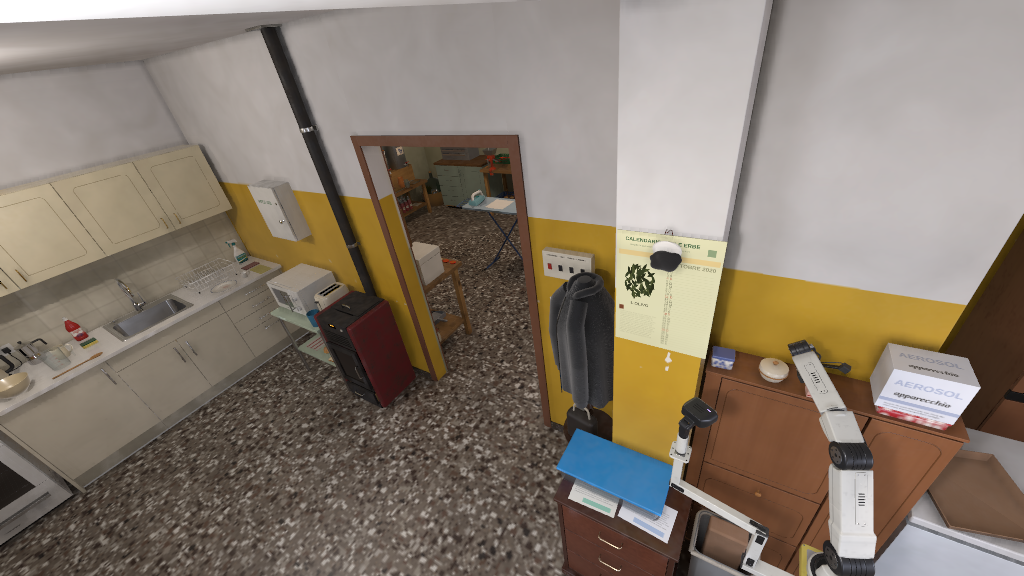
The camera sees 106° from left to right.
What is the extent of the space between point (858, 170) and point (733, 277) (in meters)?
0.482

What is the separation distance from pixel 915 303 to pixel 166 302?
16.701 ft

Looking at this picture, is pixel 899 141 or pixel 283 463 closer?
pixel 899 141

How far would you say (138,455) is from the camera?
3.305 metres

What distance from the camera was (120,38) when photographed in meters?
1.856

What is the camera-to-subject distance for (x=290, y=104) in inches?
96.95

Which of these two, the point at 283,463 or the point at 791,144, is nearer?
the point at 791,144

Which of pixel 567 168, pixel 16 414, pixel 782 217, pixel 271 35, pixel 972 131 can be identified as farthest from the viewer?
pixel 16 414

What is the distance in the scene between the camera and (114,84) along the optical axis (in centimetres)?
318.3

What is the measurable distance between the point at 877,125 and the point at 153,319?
5012 millimetres

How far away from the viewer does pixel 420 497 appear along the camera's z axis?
2676 millimetres

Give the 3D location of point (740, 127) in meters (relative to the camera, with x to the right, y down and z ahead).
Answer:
(0.571, -0.401, 0.977)

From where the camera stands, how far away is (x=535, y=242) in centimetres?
214.1

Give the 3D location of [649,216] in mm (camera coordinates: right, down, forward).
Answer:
(429, -223, 1219)

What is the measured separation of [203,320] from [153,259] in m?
0.762

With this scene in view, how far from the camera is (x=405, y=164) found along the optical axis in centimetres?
666.7

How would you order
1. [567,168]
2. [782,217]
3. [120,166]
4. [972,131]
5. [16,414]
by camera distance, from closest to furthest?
[972,131], [782,217], [567,168], [16,414], [120,166]

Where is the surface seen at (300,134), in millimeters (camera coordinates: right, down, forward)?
(-1467, -1065, 2712)

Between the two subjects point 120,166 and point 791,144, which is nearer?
point 791,144

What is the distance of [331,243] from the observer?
327.4cm

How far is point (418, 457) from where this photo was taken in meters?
2.940

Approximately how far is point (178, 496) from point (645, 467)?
3.393m

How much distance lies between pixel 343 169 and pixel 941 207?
288.3cm
